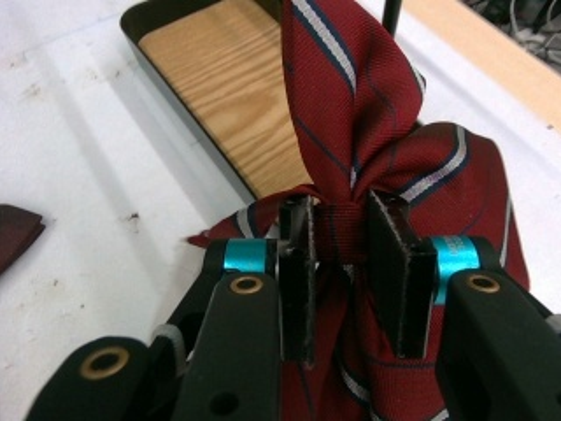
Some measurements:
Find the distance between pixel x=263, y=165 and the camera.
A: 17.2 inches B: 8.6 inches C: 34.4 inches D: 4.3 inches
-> B
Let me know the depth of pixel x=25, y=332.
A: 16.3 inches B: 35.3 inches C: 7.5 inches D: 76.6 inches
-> C
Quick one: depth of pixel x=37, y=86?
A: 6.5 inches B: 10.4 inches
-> B
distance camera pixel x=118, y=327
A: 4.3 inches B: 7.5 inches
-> B
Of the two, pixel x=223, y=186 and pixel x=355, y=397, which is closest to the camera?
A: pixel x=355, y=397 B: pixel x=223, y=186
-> A
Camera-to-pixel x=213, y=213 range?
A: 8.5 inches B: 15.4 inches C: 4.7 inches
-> A
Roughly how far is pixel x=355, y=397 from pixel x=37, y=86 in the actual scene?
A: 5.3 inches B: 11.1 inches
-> B
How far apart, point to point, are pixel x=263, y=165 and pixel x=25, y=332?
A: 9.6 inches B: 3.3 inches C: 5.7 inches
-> C
